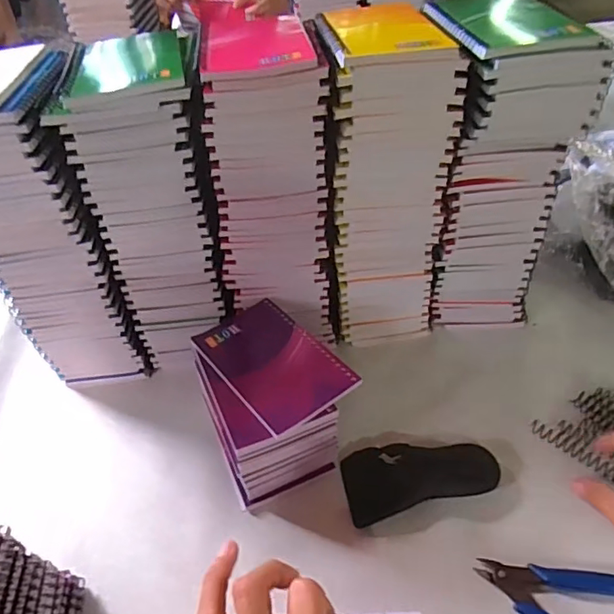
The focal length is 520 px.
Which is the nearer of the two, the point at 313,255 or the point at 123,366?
the point at 313,255

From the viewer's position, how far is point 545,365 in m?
0.496

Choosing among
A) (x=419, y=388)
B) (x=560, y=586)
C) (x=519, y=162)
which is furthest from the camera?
(x=419, y=388)

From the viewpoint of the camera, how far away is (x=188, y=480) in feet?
1.449

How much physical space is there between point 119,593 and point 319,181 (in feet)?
1.120

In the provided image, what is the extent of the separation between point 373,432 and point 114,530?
22.7 centimetres

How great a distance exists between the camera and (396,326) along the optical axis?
53.1 centimetres

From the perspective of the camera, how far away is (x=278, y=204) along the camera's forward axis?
423 mm

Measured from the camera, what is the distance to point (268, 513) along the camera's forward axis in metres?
0.416

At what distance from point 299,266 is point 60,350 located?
24.5 centimetres

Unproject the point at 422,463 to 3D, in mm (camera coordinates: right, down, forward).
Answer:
(93, 126, 418)

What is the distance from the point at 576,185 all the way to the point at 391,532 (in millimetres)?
374

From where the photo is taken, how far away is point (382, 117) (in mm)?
375

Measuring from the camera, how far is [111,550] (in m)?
0.399

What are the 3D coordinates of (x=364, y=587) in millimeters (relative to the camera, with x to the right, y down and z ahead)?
(41, 201, 372)

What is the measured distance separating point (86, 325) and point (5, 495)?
0.154 meters

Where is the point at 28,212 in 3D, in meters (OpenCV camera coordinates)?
(-0.208, -0.071, 0.389)

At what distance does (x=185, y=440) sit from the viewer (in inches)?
18.59

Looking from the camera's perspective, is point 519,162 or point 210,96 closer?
point 210,96

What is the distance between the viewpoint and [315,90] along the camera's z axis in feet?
1.192

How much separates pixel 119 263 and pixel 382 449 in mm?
274

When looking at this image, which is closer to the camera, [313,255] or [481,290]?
[313,255]

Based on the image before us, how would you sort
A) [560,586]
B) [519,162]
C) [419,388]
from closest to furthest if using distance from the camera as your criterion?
[560,586], [519,162], [419,388]
